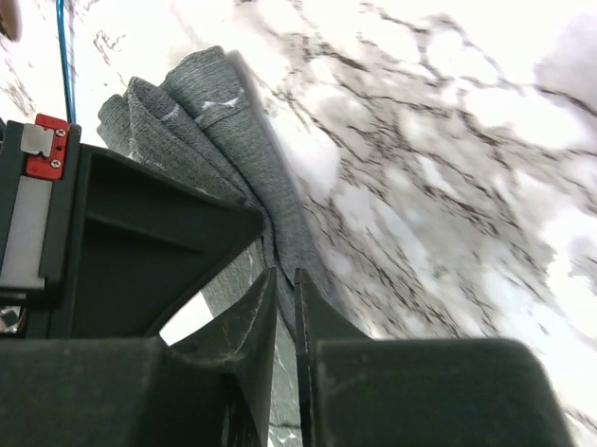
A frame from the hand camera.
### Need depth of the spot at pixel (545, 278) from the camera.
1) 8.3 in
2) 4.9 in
2)

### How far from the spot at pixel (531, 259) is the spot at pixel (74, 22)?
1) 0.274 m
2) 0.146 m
1)

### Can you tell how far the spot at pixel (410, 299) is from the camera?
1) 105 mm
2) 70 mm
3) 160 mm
3)

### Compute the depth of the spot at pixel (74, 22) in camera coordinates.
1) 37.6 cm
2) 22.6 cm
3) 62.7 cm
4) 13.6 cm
2)

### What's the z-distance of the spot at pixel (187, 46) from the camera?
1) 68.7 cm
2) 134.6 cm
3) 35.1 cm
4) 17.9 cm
4)

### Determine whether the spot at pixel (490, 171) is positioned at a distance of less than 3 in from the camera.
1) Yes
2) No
2)

